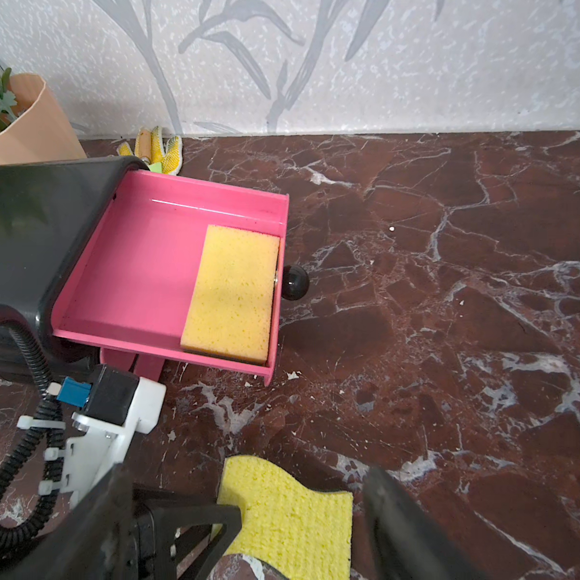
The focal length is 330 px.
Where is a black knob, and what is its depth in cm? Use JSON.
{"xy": [294, 288], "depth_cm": 28.7}
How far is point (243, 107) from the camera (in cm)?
60.1
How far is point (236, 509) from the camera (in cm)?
24.2
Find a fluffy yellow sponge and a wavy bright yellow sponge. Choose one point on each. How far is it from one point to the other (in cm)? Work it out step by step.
Fluffy yellow sponge: pixel (226, 329), depth ≈ 26.7 cm
Wavy bright yellow sponge: pixel (294, 534), depth ≈ 26.2 cm
Gap in the image plane ≈ 16.3 cm
Depth gap = 26.7 − 26.2 = 0.5 cm
Total distance = √(gap in the image plane² + depth gap²) = √(16.3² + 0.5²) = 16.3 cm
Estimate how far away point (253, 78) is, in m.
0.554
